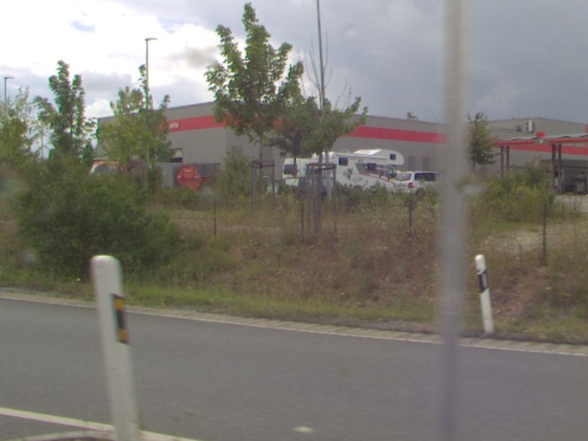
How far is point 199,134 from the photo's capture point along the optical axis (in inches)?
2446

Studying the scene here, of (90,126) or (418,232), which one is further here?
(90,126)

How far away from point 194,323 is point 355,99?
9.14m

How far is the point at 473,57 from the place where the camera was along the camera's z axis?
2.25 m

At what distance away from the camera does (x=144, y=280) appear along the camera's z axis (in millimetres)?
18175

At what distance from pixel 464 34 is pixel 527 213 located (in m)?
18.1

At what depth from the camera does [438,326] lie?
411 inches

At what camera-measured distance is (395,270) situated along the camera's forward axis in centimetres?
1501

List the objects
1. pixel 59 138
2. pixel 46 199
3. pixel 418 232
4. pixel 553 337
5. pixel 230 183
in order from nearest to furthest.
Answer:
1. pixel 553 337
2. pixel 418 232
3. pixel 46 199
4. pixel 230 183
5. pixel 59 138

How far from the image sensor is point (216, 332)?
1017 centimetres

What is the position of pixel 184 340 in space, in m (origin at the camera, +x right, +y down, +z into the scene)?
(-1.37, 1.47, 9.45)

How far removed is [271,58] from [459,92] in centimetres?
2161

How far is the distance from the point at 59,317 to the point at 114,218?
7.82m

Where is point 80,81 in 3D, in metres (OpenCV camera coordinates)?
(-9.88, -6.28, 35.07)

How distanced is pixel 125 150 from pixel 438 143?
54.4 m

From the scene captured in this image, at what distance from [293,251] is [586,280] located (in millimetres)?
7290

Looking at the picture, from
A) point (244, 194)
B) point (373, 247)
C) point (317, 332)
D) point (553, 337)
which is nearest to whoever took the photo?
point (553, 337)

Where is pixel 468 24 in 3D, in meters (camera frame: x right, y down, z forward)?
(0.57, -0.62, 2.29)

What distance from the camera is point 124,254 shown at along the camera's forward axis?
59.7ft

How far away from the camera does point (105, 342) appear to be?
927 centimetres

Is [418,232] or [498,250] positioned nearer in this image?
[498,250]

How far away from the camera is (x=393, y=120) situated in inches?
2774
